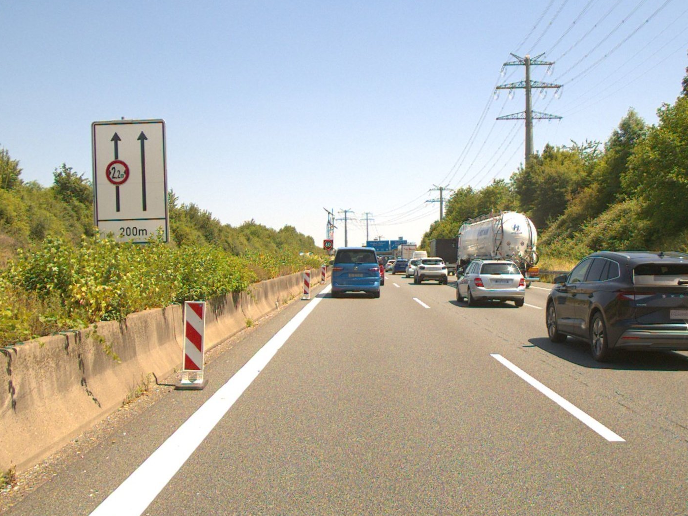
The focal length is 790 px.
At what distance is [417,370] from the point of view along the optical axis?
11.0 meters

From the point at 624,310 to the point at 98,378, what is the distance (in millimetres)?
7173

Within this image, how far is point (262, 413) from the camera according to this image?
25.7 feet

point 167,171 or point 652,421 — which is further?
point 167,171

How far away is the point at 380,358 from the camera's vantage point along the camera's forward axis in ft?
39.2

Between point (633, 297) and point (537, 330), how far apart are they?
5.86 meters

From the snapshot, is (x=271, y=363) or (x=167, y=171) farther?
(x=167, y=171)

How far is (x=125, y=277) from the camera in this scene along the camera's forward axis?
959cm

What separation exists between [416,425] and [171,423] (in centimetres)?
224

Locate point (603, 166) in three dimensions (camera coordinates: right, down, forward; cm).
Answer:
(2449, -821, 7425)

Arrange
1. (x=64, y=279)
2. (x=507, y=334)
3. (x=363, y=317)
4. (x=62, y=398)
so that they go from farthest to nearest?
(x=363, y=317), (x=507, y=334), (x=64, y=279), (x=62, y=398)

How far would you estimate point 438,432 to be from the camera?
6.92 metres

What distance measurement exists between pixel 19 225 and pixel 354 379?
58.2m

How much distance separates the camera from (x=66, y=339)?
705 centimetres

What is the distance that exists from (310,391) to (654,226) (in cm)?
4544

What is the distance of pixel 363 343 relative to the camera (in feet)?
46.3

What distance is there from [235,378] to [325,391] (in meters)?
1.42

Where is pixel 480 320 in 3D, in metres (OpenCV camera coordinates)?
(3.29, 1.45, 19.10)

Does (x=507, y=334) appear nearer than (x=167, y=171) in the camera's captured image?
No

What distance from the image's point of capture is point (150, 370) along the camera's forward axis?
9422mm

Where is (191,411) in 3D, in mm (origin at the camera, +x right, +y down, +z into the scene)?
(-1521, 1454, 7964)

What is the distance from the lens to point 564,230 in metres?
69.6

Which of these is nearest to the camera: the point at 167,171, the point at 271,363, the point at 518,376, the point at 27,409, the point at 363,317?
the point at 27,409
